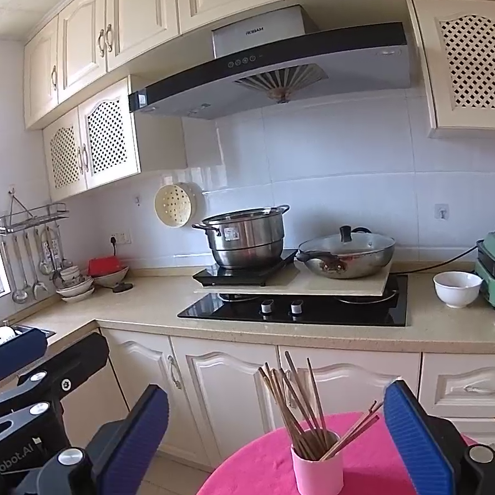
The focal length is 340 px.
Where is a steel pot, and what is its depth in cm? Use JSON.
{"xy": [352, 253], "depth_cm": 97.6}
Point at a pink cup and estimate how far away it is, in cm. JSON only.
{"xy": [318, 479], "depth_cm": 47.9}
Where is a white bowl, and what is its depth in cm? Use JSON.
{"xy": [457, 288], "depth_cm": 87.6}
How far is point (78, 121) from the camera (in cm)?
128.8
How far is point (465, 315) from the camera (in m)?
0.878
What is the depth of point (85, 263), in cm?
178.6
